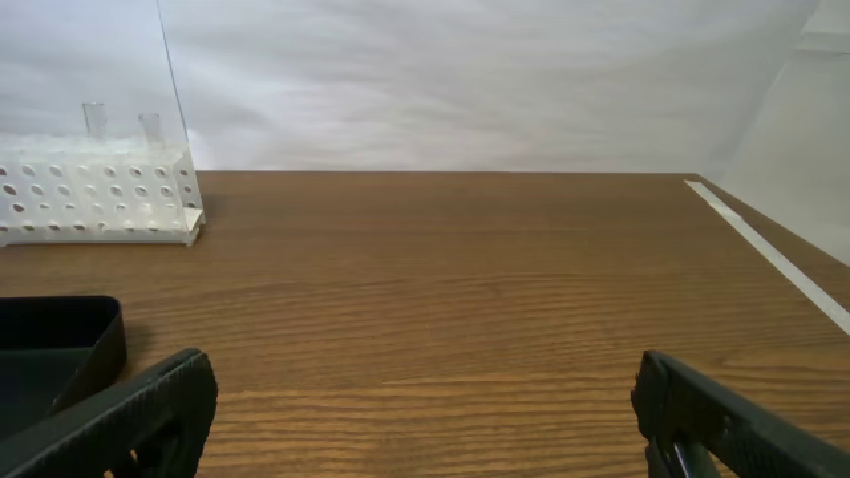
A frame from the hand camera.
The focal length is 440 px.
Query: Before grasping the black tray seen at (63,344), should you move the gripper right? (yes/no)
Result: No
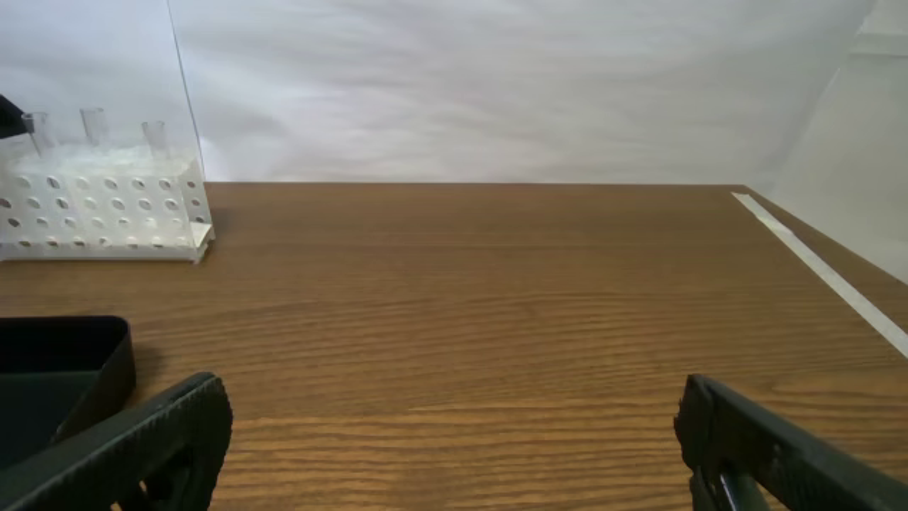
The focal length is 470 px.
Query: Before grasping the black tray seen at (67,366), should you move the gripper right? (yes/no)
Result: No
